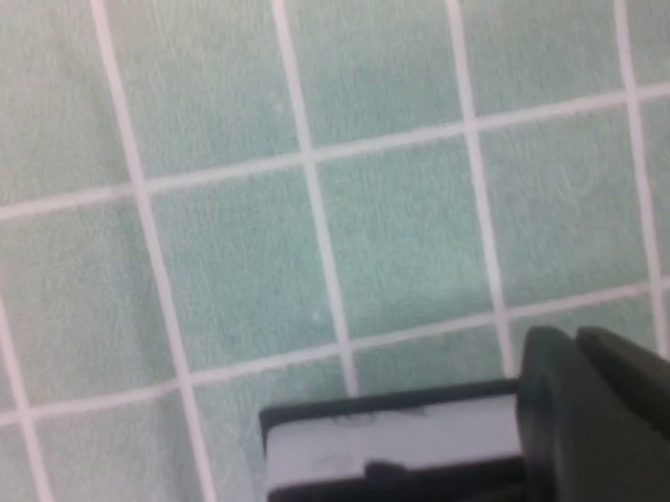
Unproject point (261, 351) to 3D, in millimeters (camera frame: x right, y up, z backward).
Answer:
(-16, -23, -152)

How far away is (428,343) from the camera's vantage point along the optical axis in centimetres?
15.6

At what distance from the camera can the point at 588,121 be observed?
0.154 metres

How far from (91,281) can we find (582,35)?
5.12 inches

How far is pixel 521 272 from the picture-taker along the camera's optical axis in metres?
0.156

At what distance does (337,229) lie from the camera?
0.151 meters

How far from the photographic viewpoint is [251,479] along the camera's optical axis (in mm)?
155

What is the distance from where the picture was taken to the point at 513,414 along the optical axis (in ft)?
0.482

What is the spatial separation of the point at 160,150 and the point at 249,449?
0.245 ft

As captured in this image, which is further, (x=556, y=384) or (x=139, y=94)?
(x=139, y=94)

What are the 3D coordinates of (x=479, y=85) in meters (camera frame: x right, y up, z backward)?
(0.037, 0.041, -0.151)

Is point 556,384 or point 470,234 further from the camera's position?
point 470,234

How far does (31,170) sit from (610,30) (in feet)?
0.458

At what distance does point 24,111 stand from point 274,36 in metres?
0.059

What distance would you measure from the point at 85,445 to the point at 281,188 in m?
0.077

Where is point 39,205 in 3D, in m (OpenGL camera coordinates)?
(-0.065, 0.012, -0.145)

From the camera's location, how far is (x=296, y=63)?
147 mm

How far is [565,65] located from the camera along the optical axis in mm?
152

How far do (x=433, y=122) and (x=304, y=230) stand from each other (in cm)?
4.0

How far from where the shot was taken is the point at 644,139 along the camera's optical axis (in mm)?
155
